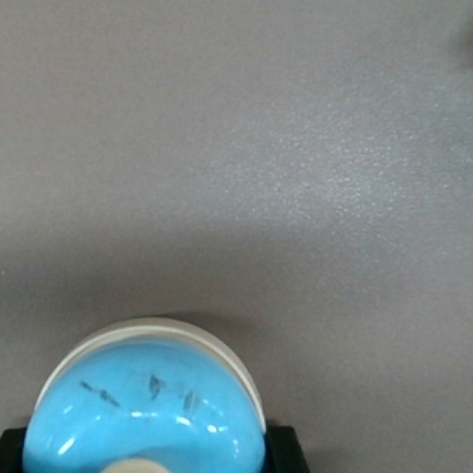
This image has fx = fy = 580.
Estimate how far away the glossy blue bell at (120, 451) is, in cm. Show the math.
True span ≈ 5.4 cm
Edge pixels: (26, 443), (264, 464)
Span in the image = √((264 − 26)² + (464 − 443)²) = 239 px
Depth = focal length × true span ÷ span in the image = 580 × 5.4 ÷ 239 = 13.1 cm
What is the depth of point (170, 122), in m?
0.16
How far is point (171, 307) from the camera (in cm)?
16.0
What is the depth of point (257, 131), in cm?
15.8
